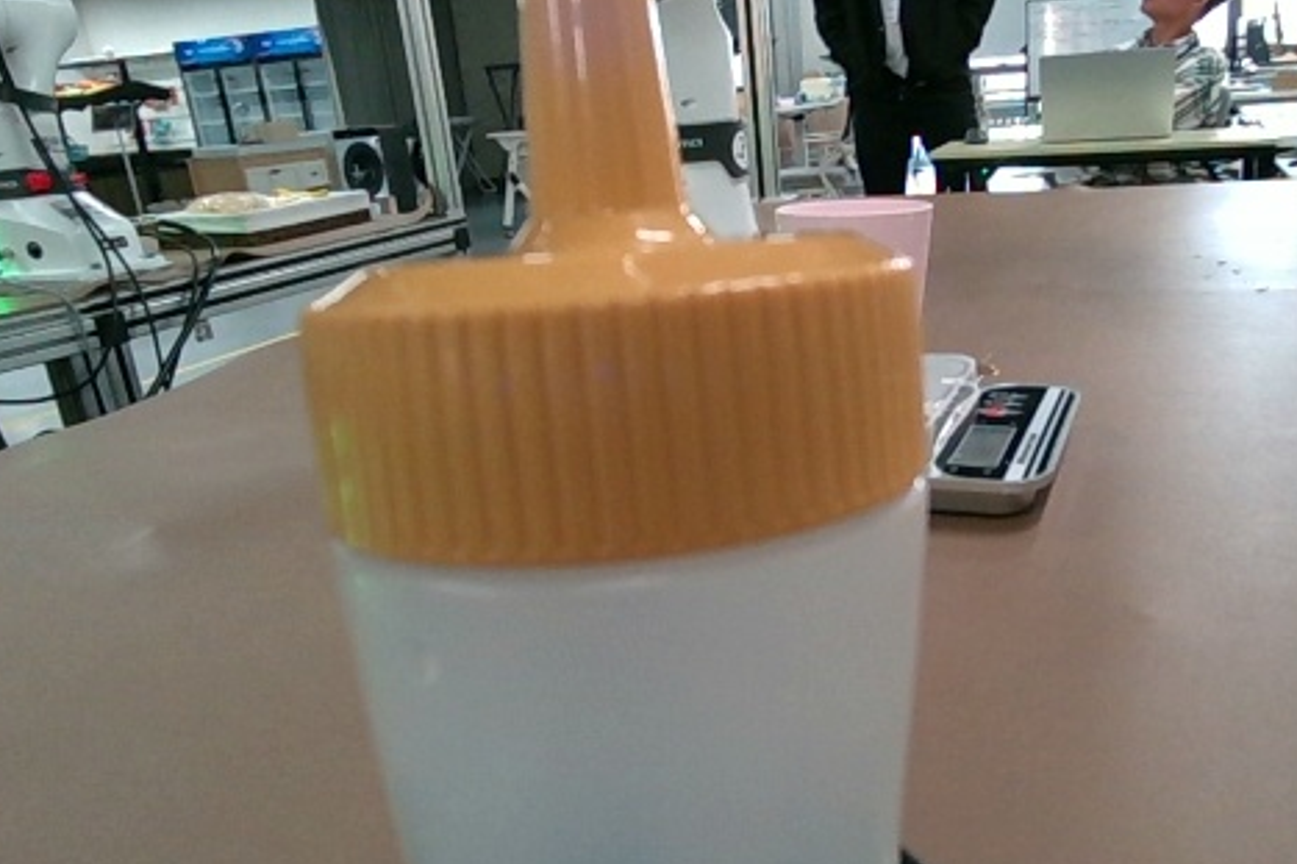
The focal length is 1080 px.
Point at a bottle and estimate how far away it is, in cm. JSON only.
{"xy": [620, 451], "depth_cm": 8.4}
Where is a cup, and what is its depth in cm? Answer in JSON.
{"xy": [898, 226], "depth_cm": 49.4}
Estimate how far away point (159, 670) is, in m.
0.378
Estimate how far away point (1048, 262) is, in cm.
104.1
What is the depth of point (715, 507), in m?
0.087
